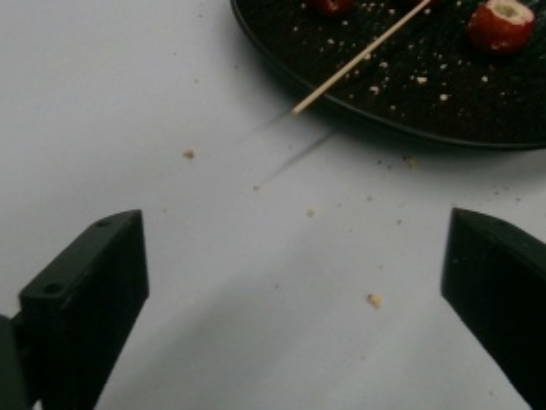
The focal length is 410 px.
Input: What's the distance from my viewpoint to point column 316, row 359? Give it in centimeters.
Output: 13.0
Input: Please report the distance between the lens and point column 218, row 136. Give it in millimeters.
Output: 179
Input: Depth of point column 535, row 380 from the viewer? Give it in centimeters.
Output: 7.3
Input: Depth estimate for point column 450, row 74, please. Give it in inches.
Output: 8.4
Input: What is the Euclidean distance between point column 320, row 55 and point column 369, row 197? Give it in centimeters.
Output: 7.8
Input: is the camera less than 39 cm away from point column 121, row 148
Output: Yes
